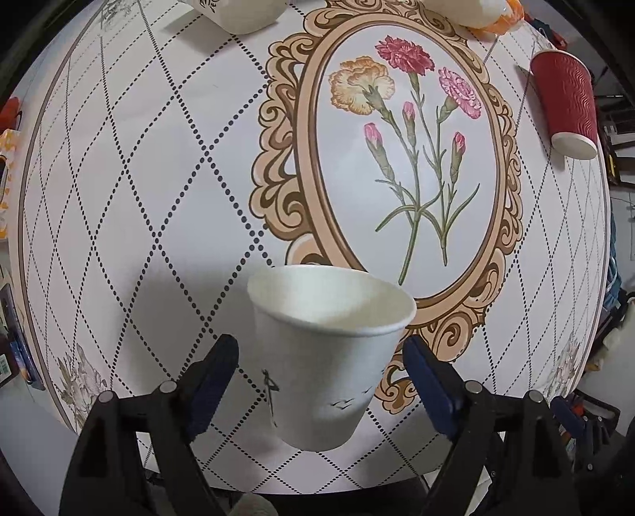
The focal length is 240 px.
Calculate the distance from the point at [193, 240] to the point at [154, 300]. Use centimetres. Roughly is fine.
approx 5 centimetres
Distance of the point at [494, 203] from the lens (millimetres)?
The camera is 146 millimetres from the point at [494, 203].
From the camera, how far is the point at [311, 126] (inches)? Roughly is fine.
Roughly 5 inches.
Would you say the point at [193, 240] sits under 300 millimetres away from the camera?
Yes.
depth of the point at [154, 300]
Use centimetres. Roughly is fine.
Roughly 13 centimetres from the viewpoint.
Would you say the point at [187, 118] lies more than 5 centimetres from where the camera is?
Yes.
